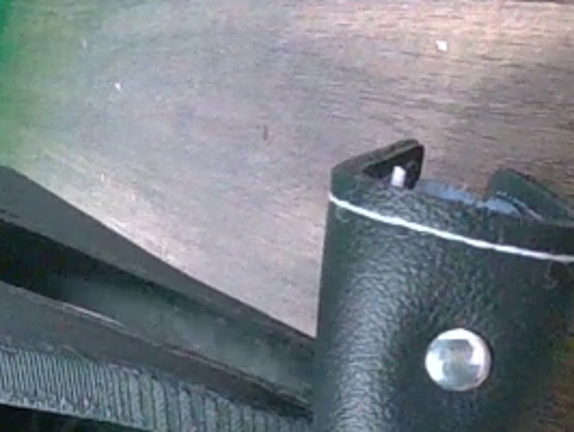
Distance of the holder at pixel (443,422) from the lens? No need to be exact. Don't use digits. nine centimetres
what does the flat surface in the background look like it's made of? wood or wood-look laminate
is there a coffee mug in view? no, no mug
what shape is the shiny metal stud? round
